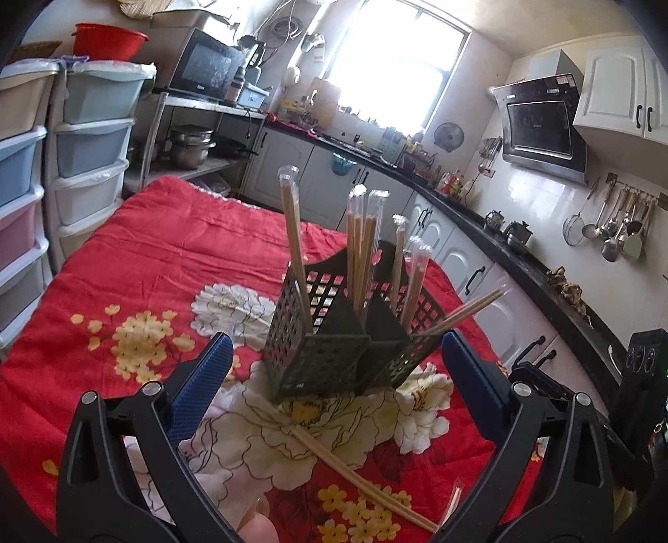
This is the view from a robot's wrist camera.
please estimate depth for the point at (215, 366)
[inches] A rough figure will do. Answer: 3
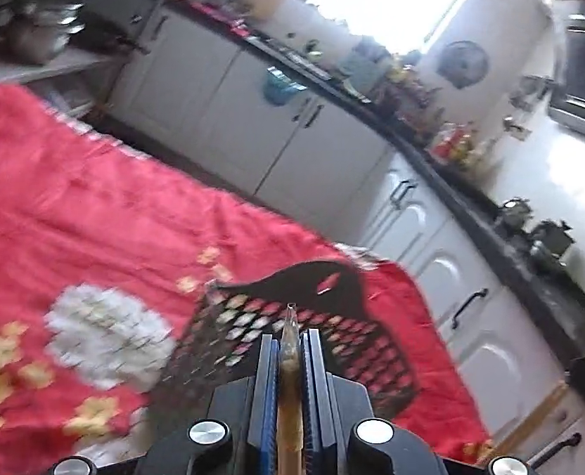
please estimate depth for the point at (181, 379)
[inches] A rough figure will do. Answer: 11
